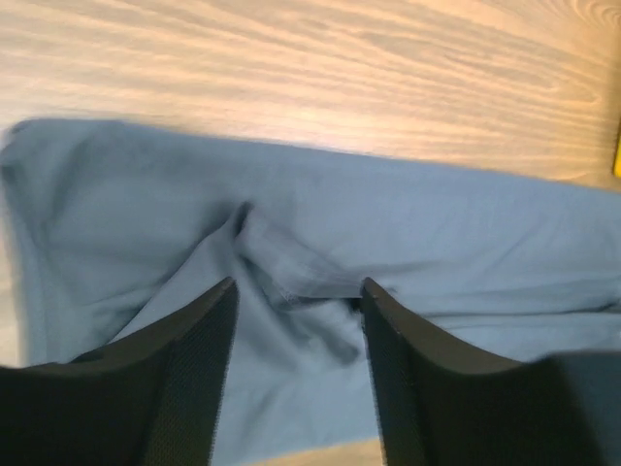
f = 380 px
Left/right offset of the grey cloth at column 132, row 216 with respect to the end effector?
91mm to the left.
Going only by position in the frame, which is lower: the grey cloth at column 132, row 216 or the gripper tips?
The gripper tips.
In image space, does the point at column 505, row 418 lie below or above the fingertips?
Below.
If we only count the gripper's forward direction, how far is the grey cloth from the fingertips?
Roughly 58mm.
